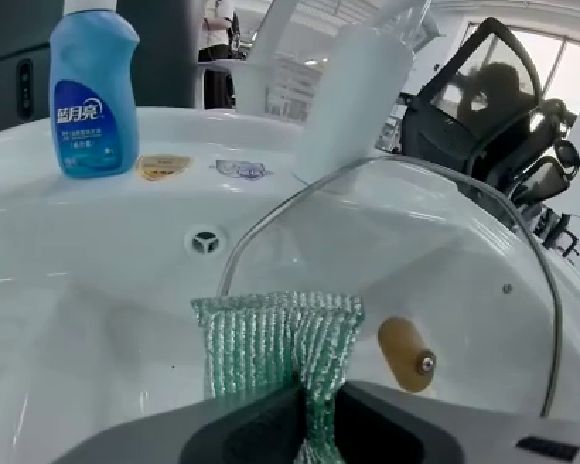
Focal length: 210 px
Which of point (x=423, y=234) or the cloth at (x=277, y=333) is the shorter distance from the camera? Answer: the cloth at (x=277, y=333)
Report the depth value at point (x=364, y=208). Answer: approx. 16.3 cm
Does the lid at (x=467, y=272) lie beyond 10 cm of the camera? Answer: yes
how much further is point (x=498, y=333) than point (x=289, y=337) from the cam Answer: approx. 6.2 cm
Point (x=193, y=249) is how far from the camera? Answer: approx. 13.5 cm
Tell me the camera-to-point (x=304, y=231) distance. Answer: approx. 15.6 cm
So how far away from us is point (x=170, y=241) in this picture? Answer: approx. 12.8 cm
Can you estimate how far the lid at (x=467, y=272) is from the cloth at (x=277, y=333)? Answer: approx. 24.3 cm
